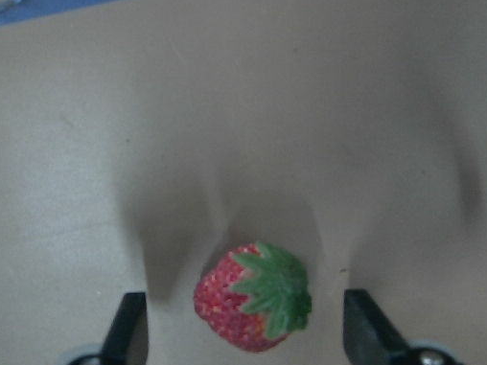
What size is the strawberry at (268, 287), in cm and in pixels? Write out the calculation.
Actual size ≈ 3.4 cm
Opposite edges: (220, 336), (296, 260)
Size in pixels = √((296 − 220)² + (336 − 260)²) = 107 px
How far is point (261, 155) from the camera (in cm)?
14.8
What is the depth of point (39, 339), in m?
0.162
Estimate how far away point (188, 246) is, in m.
0.154
